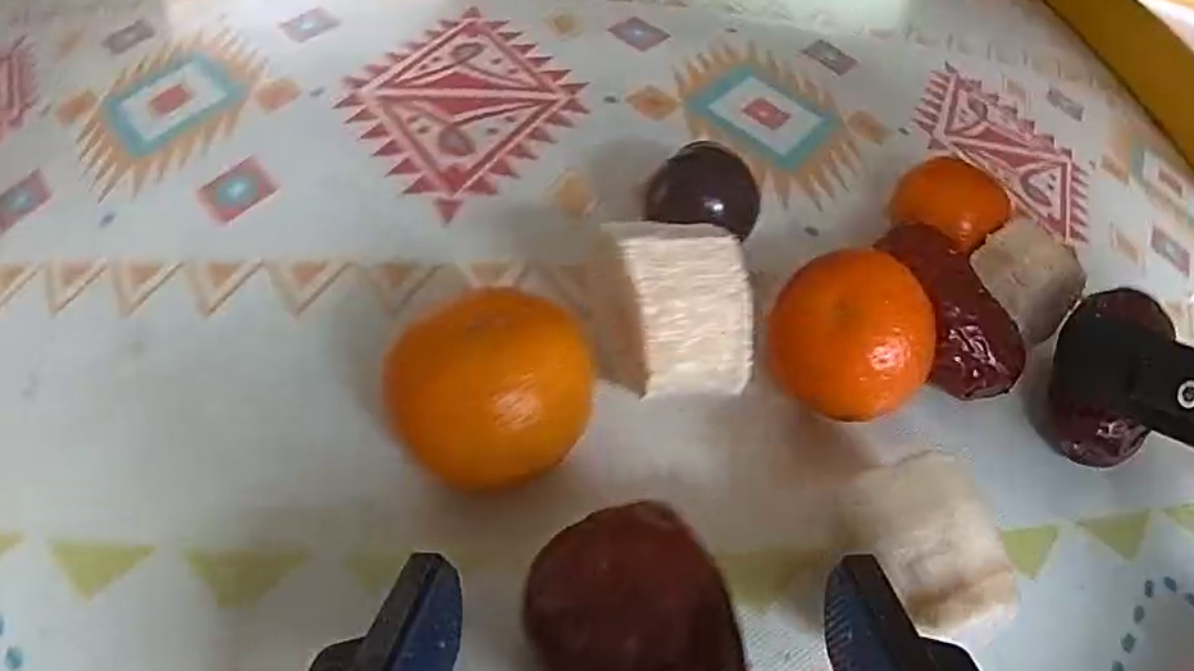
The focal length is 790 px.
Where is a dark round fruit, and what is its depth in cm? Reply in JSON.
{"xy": [700, 186], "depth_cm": 17.3}
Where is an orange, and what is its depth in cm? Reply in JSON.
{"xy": [487, 383], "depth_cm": 12.1}
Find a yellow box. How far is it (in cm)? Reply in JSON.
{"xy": [1192, 94], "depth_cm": 27.7}
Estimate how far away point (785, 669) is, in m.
0.129
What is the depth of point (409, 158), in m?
0.196
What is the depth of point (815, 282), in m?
0.150
